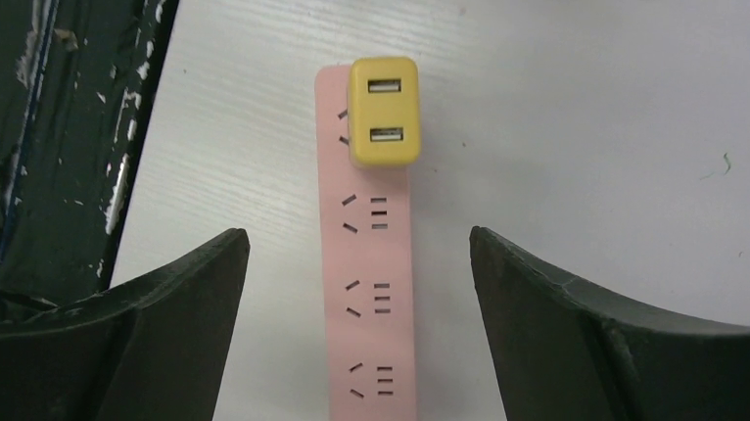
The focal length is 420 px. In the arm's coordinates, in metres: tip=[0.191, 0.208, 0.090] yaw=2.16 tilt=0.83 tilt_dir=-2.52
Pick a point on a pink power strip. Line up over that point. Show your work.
Pink power strip: pixel (364, 195)
Going straight down, the gripper lands at: (362, 216)
Gap right in the picture ≈ 0.001 m
Gap up in the picture ≈ 0.010 m
Picture right, in the arm's axes = (cos(yaw), sin(yaw)) = (cos(2.16), sin(2.16)) = (-0.556, 0.831)
Picture up, in the arm's axes = (-sin(yaw), cos(yaw)) = (-0.831, -0.556)
Move = gap right × picture right + gap up × picture up = 0.001 × (-0.556, 0.831) + 0.010 × (-0.831, -0.556) = (-0.009, -0.005) m
Goal = tip + move = (0.191, 0.208) + (-0.009, -0.005) = (0.182, 0.203) m
Length of the move = √((-0.009)² + (-0.005)²) = 0.010 m
Lined up already (within 0.02 m)? 0.010 < 0.02, so yes
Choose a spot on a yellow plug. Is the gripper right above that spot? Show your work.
Yellow plug: pixel (385, 103)
Going straight down, the gripper lands at: (362, 216)
Gap right in the picture ≈ 0.010 m
Gap up in the picture ≈ 0.047 m
Picture right, in the arm's axes = (cos(yaw), sin(yaw)) = (cos(2.16), sin(2.16)) = (-0.556, 0.831)
Picture up, in the arm's axes = (-sin(yaw), cos(yaw)) = (-0.831, -0.556)
Move = gap right × picture right + gap up × picture up = 0.010 × (-0.556, 0.831) + 0.047 × (-0.831, -0.556) = (-0.045, -0.018) m
Goal = tip + move = (0.191, 0.208) + (-0.045, -0.018) = (0.146, 0.190) m
Length of the move = √((-0.045)² + (-0.018)²) = 0.048 m
Lined up (within 0.02 m)? 0.048 ≥ 0.02, so no
